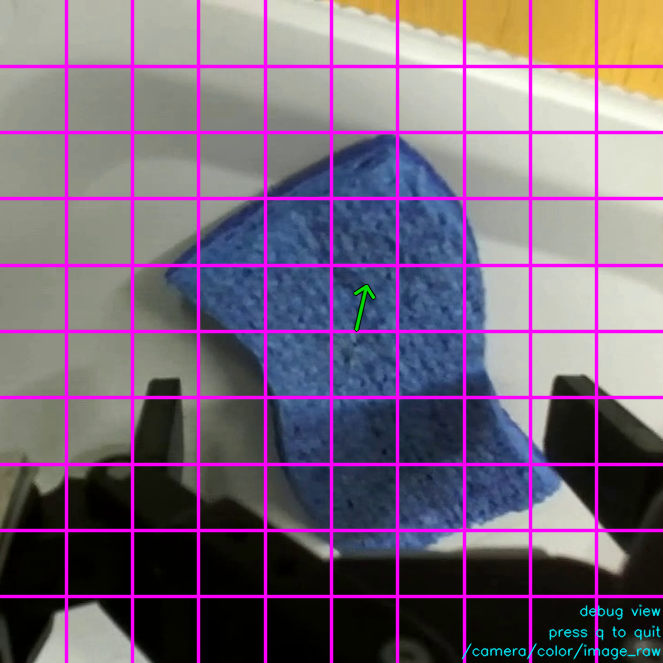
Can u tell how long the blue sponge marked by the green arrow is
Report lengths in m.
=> about 0.108 m
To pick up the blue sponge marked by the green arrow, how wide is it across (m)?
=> about 0.062 m
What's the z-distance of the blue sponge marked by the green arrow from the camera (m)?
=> about 0.165 m
